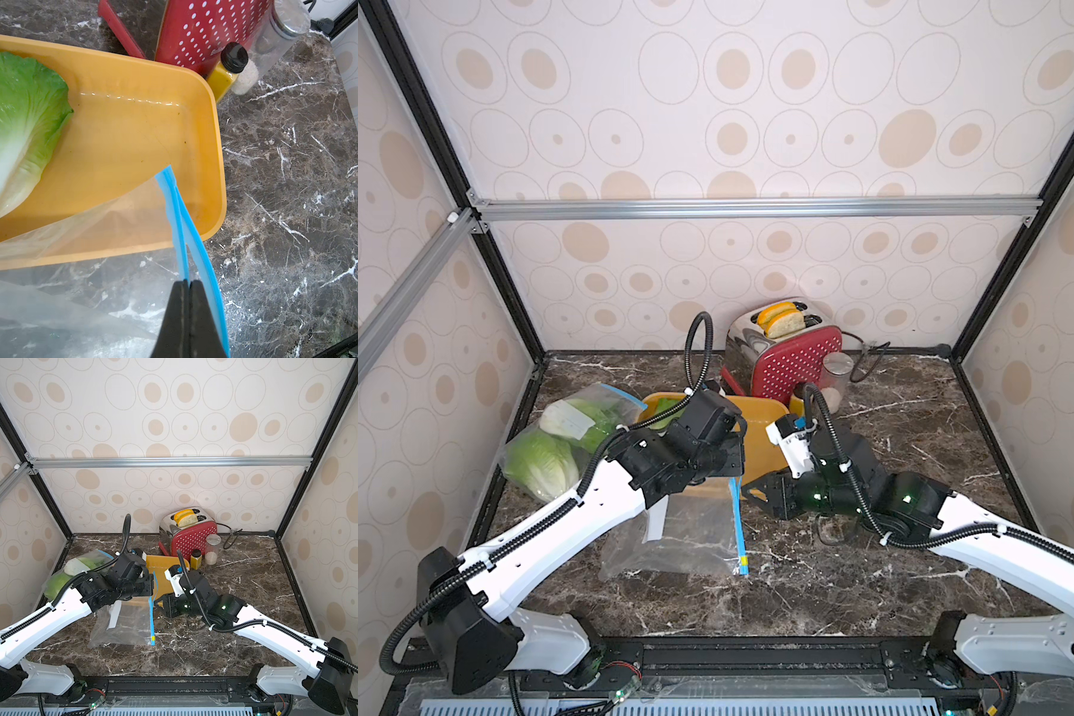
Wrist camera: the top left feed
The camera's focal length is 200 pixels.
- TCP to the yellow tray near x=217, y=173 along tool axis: 21cm
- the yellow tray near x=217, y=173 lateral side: right
